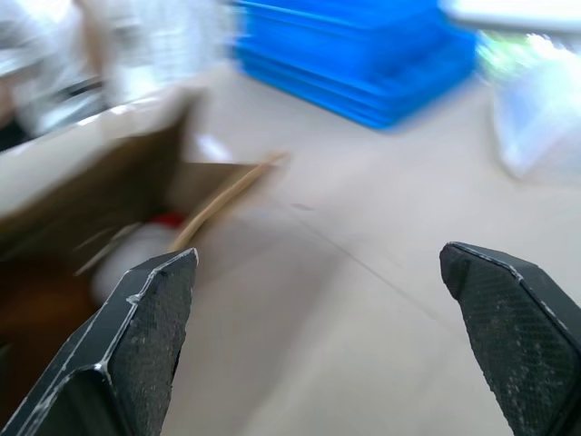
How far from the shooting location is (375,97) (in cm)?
43.1

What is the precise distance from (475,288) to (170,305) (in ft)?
0.23

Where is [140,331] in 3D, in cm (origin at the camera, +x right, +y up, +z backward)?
(-2.7, -2.1, -6.5)

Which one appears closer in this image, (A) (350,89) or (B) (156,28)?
(A) (350,89)

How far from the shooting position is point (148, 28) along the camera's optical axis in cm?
87.3

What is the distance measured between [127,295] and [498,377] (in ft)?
0.26

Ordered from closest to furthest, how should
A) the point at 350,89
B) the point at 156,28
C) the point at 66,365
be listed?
the point at 66,365 → the point at 350,89 → the point at 156,28

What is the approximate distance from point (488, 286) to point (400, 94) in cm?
39.2

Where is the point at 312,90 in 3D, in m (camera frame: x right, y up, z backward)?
(0.037, 0.176, -0.495)

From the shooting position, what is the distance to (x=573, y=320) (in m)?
0.06

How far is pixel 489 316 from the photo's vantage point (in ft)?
0.26

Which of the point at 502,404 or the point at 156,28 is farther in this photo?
the point at 156,28

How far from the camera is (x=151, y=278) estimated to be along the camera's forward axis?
72mm

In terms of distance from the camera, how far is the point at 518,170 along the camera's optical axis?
34.7 cm

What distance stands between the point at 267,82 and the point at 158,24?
0.49 meters

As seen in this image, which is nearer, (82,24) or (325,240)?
(325,240)

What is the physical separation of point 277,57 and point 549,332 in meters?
0.54

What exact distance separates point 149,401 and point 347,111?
436mm

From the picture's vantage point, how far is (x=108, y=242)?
0.887 feet

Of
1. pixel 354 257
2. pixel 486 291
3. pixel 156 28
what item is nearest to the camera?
pixel 486 291

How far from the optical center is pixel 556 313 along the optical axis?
0.202 ft

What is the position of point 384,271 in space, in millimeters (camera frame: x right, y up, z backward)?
(77, -42, -281)

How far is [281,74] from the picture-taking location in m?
0.53
